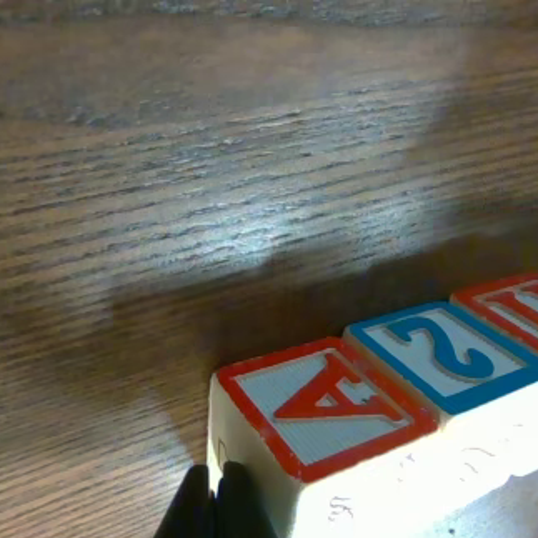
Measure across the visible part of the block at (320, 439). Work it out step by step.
True size ≈ 4.1 cm
Edges: (251, 360), (398, 530)
Size in pixels = √((398 - 251)² + (530 - 360)²) = 225 px
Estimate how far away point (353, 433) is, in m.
0.09
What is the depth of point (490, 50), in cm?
9.5
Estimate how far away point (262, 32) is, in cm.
7.5
